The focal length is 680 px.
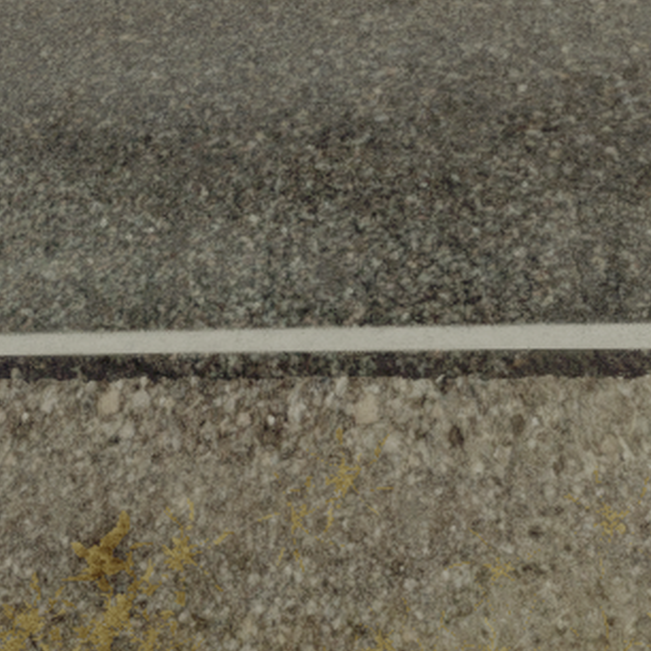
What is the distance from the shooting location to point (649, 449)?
14.2ft

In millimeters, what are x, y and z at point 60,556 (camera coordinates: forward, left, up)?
(5063, 1777, -1511)

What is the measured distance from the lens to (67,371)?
5.52 meters

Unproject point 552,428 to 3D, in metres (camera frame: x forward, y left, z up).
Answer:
(4.52, -1.50, -0.64)

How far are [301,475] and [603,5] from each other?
4.56 metres

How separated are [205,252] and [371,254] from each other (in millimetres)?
1356

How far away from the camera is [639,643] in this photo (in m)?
3.91

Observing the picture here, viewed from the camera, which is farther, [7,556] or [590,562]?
[7,556]

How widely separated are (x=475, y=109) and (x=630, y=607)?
363 cm

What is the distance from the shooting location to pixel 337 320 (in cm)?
502

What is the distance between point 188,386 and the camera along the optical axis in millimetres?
5266

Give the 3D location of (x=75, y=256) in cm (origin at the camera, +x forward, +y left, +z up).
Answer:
(579, 206, 62)

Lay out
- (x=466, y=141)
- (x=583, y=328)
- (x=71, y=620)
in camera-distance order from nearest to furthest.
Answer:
(x=583, y=328) → (x=71, y=620) → (x=466, y=141)

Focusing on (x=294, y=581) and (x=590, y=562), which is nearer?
(x=590, y=562)

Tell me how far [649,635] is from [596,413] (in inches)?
48.8

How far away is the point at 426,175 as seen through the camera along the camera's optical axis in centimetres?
522

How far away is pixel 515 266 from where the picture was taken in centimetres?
480

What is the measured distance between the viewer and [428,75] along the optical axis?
555 centimetres

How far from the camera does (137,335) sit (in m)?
5.40

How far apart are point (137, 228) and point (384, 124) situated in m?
2.23

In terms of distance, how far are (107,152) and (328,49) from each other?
2.20 meters

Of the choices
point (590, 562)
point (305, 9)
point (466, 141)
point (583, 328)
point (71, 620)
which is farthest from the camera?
point (305, 9)

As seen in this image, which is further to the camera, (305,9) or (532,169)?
(305,9)
